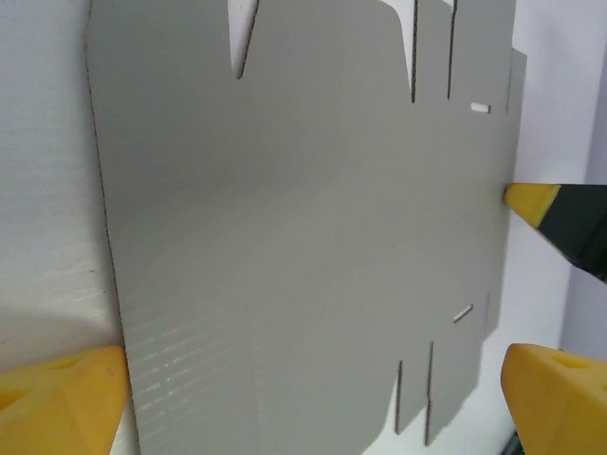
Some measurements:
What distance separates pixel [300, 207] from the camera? 13.4 centimeters
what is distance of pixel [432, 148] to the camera 20.2 centimeters
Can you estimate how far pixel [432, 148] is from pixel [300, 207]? 10.5 centimeters
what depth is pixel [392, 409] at 21.2 centimeters
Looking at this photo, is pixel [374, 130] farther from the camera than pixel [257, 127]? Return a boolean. true
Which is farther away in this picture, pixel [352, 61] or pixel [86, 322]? pixel [352, 61]
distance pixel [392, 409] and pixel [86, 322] 18.1 centimeters
